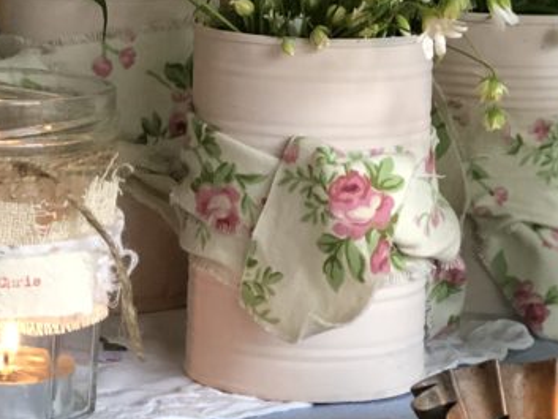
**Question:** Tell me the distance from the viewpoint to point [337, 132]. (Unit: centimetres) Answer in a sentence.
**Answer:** Relative to the camera, point [337, 132] sits at a depth of 95.4 cm.

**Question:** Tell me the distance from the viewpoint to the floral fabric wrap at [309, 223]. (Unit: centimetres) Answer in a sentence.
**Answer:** Relative to the camera, the floral fabric wrap at [309, 223] sits at a depth of 95.1 cm.

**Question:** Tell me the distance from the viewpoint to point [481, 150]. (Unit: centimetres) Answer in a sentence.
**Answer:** Relative to the camera, point [481, 150] sits at a depth of 104.8 cm.

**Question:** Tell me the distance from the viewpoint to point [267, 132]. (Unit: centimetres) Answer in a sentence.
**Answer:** Relative to the camera, point [267, 132] sits at a depth of 95.7 cm.

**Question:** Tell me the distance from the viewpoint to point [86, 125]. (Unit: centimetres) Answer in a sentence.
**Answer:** Relative to the camera, point [86, 125] sits at a depth of 92.9 cm.

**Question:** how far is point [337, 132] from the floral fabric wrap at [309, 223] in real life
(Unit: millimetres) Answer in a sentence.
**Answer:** A straight line from the floral fabric wrap at [309, 223] to point [337, 132] would be 29 mm long.

